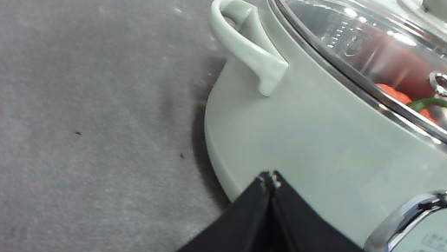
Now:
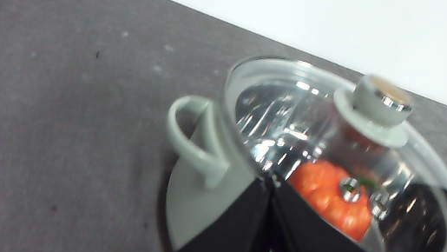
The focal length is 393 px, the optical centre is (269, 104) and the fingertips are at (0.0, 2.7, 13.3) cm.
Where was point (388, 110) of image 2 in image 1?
out of view
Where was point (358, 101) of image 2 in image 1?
[432, 1]
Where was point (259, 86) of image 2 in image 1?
[303, 4]
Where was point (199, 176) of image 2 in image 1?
[252, 78]
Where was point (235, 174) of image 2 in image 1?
[298, 71]
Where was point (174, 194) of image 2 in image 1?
[215, 112]
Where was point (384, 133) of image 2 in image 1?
out of view
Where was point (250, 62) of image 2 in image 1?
out of view
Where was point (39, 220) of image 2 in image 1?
[62, 143]
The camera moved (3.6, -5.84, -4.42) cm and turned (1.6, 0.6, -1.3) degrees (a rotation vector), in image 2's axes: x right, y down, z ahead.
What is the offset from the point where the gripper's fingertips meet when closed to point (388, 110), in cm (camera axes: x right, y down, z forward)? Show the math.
In image 1: out of view, so can't triangulate
Depth by eye ≈ 29.3 cm
Right of the camera = (x - centre x) · depth / focal length = (388 - 269) · 29.3 / 393 = 8.9 cm
Down from the camera = (y - centre y) · depth / focal length = (110 - 104) · 29.3 / 393 = 0.4 cm
From the fingertips = (right, down, depth) - fingertips = (8.9, 0.4, 29.3) - (0.0, 2.7, 13.3) = (8.9, -2.3, 16.0) cm
Between the fingers? no
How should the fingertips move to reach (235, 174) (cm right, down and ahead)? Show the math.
In image 1: (298, 71)
Lens distortion: small
Corrected for the turn = (298, 71) rotated by (-1.6, -0.6, 1.3) degrees = (294, 83)
Shift in y = 83 - 174 = -91 px
Pixels from centre = 83 - 104 = -21 px
Depth = (focal length · move down - pixels from centre · move ahead) / shift = (393 · (-5.84) - (-21) · (-4.42)) / (-91) = (-2295.12 - 92.82) / (-91) = -2387.94 / (-91) = 26.2 cm
Right of the camera = (x - centre x) · depth / focal length = (235 - 269) · 26.2 / 393 = -2.3 cm
Down from the camera = (y - centre y) · depth / focal length = (174 - 104) · 26.2 / 393 = 4.7 cm
From the fingertips = (right, down, depth) - fingertips = (-2.3, 4.7, 26.2) - (0.0, 2.7, 13.3) = (-2.3, 2.0, 12.9) cm
Between the fingers? no
